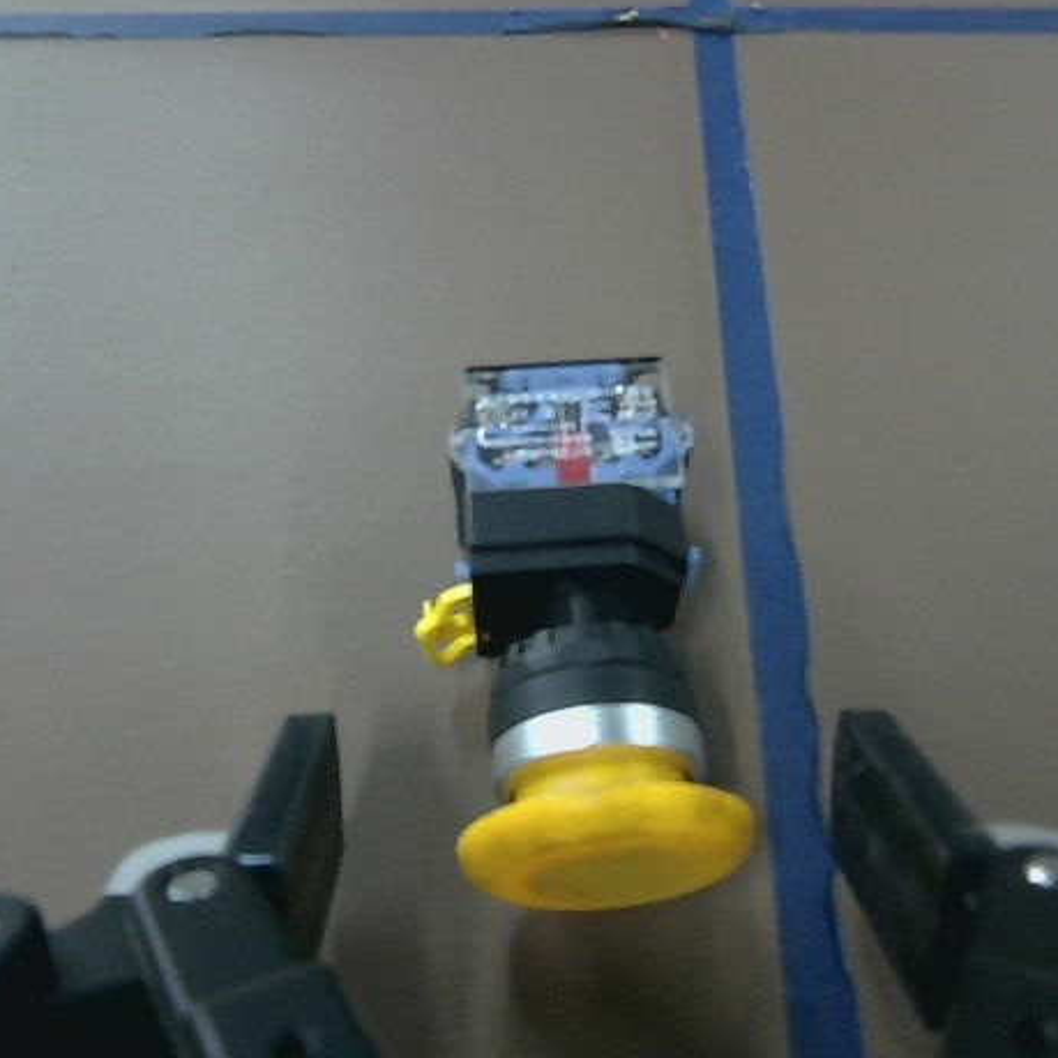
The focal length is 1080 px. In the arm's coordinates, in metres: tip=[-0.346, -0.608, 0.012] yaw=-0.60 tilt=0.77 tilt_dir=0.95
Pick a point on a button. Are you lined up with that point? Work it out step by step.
Button: at (579, 556)
Where the gripper would land, going straight down: (587, 762)
Error right in the picture ~ -0.002 m
Error up in the picture ~ 0.022 m
Picture right, in the arm's axes = (cos(yaw), sin(yaw)) = (cos(-0.60), sin(-0.60)) = (0.825, -0.565)
Picture up, in the arm's axes = (-sin(yaw), cos(yaw)) = (0.565, 0.825)
Move = error right * picture right + error up * picture up = -0.002 * (0.825, -0.565) + 0.022 * (0.565, 0.825) = (0.011, 0.019) m
Target = tip + move = (-0.346, -0.608) + (0.011, 0.019) = (-0.335, -0.589) m
Length of the move = sqrt(0.011**2 + 0.019**2) = 0.022 m
Lined up (within 0.02 m)? 0.022 >= 0.02, so no
